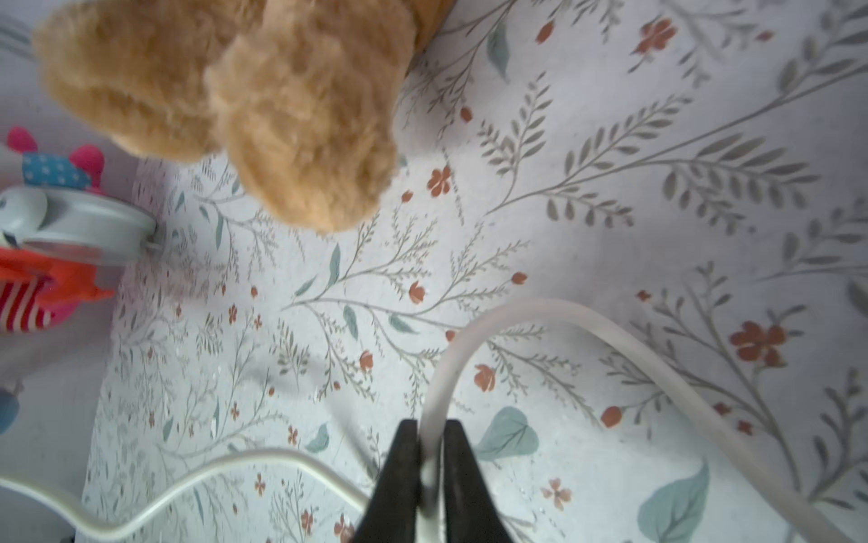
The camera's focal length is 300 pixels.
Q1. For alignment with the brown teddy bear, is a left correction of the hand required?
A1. Yes.

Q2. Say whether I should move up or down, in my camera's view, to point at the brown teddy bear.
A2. up

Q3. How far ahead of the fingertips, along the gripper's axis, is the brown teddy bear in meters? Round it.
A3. 0.03

